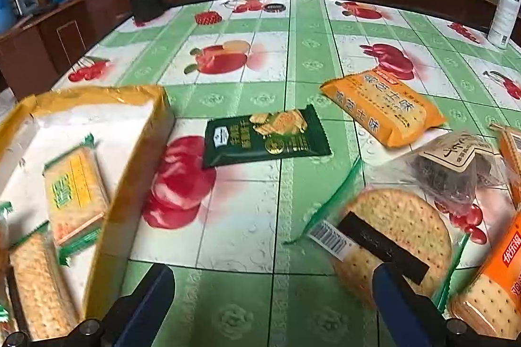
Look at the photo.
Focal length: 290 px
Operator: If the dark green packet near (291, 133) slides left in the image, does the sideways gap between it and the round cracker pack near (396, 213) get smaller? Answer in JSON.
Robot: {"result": "no"}
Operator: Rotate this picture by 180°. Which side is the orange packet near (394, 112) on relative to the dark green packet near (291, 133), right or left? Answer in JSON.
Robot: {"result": "left"}
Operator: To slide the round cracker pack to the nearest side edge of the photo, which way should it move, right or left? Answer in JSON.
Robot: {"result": "right"}
